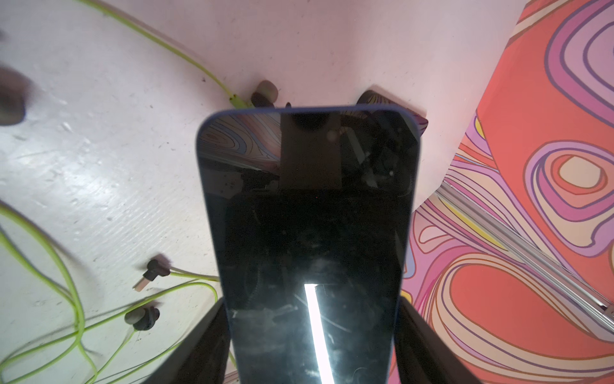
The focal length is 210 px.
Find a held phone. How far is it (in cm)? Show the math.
Position in the image: (312, 233)
Edges: (213, 244), (406, 244)
Size in pixels = 406 - 213 = 193 px
Actual size ≈ 7.3 cm
Distance from the camera = focal length × actual size / size in pixels = 210 × 7.3 / 193 = 7.9 cm
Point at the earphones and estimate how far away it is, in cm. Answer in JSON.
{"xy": [77, 306], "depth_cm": 12.3}
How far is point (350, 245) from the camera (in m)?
0.08
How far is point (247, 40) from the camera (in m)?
0.10
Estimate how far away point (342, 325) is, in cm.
9.5
